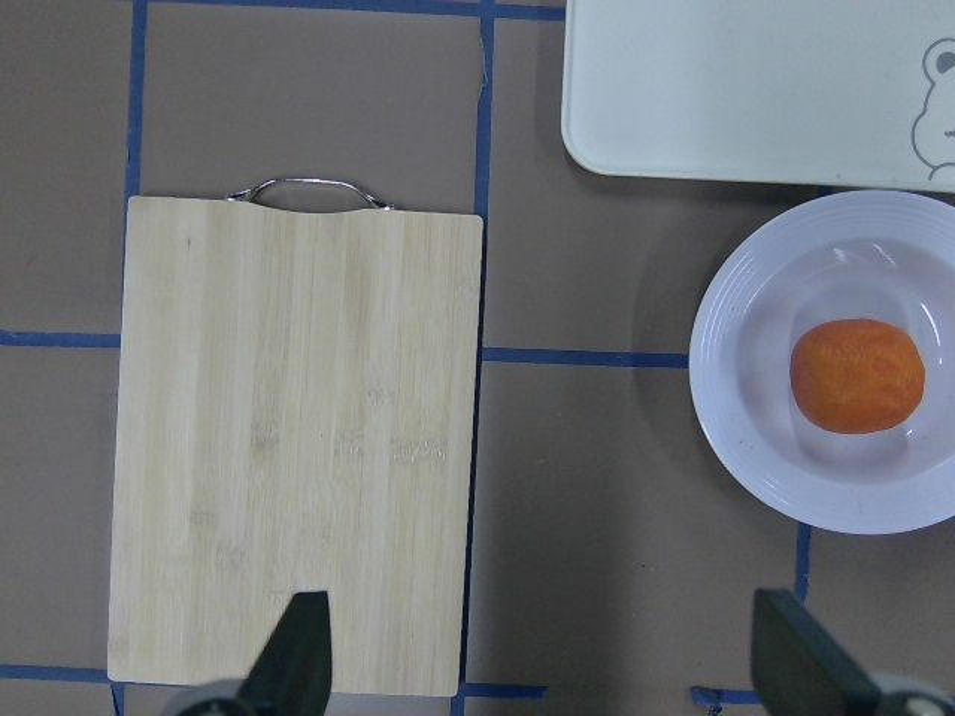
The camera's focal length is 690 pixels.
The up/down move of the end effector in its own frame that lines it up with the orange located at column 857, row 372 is 21 mm up.
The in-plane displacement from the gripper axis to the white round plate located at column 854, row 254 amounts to 238 mm right and 96 mm up.
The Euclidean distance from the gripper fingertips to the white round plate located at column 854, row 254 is 406 mm.
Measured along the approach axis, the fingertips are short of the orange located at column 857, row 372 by 276 mm.
